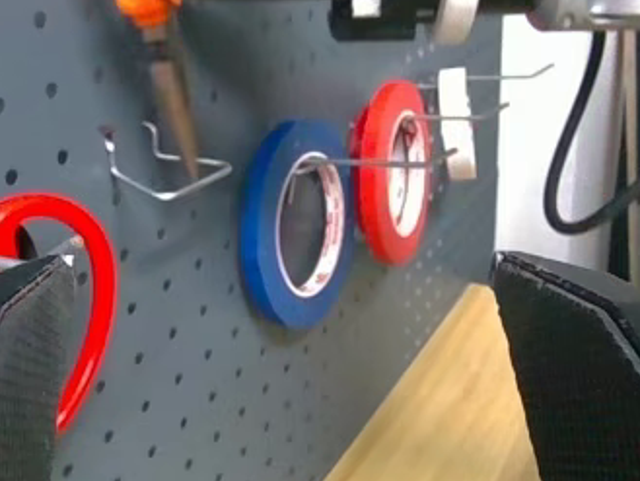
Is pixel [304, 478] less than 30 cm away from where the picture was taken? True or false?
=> False.
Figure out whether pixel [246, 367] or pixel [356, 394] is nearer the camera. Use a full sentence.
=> Between pixel [246, 367] and pixel [356, 394], the nearer to the camera turns out to be pixel [246, 367].
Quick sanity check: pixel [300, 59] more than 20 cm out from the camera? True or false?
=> True.
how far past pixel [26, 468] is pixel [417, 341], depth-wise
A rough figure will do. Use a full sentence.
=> Depth-wise, pixel [417, 341] exceeds pixel [26, 468] by 59 cm.
